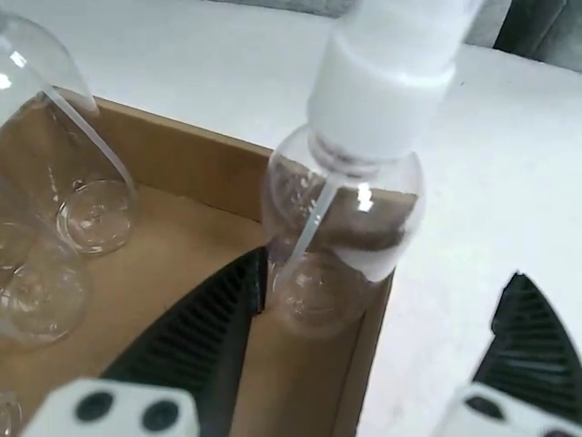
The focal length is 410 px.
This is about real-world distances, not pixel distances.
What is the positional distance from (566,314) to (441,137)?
113 millimetres

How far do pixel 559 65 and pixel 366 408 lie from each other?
0.267 metres

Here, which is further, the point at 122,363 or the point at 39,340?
the point at 39,340

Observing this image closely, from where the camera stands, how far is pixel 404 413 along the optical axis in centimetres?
16.2

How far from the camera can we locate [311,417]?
165 millimetres

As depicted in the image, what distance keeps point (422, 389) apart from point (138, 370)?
0.405ft

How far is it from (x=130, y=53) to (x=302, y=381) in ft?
0.763

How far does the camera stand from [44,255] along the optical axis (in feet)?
0.594

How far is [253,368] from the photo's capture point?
0.172 metres

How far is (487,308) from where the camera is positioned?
0.614ft

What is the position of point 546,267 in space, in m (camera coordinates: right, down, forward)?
(0.120, 0.023, 0.200)

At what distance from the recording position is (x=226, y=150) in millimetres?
160

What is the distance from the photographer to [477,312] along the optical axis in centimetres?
18.5

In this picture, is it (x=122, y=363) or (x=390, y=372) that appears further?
(x=390, y=372)

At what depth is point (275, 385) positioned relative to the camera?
17.0cm

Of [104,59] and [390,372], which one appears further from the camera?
[104,59]

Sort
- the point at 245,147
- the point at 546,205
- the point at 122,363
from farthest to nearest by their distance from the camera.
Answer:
1. the point at 546,205
2. the point at 245,147
3. the point at 122,363

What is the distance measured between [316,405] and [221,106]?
0.568 feet

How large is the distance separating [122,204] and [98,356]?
7.2 centimetres

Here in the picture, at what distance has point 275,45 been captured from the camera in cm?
28.2

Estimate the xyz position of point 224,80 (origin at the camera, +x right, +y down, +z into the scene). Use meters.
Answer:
(-0.048, -0.088, 0.260)

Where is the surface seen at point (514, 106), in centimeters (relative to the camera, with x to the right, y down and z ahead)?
(13.6, -7.1, 26.1)

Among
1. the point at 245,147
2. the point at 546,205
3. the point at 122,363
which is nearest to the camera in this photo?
the point at 122,363
